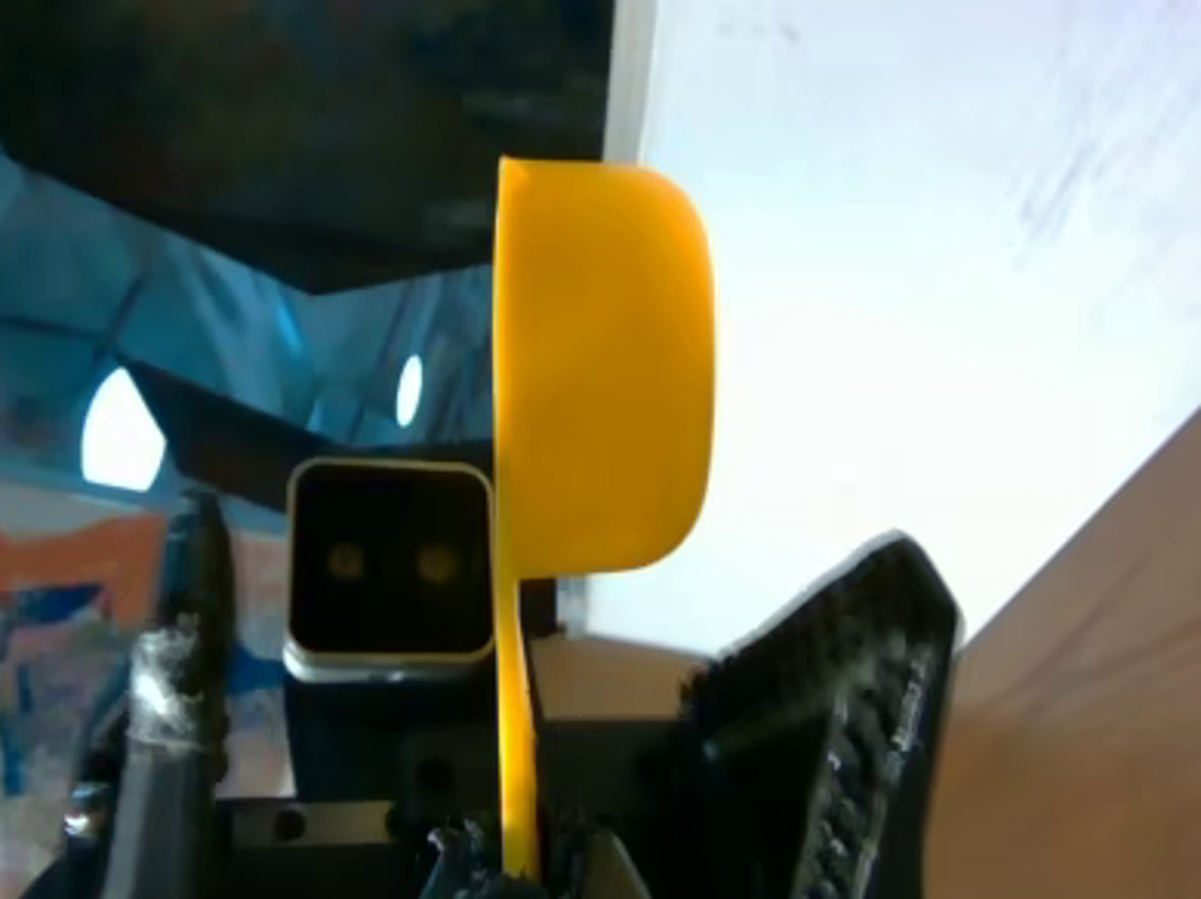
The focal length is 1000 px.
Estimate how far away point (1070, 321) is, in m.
0.555
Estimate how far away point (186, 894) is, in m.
0.094
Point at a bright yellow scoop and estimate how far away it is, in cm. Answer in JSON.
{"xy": [605, 306], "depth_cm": 11.9}
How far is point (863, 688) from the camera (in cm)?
12.5
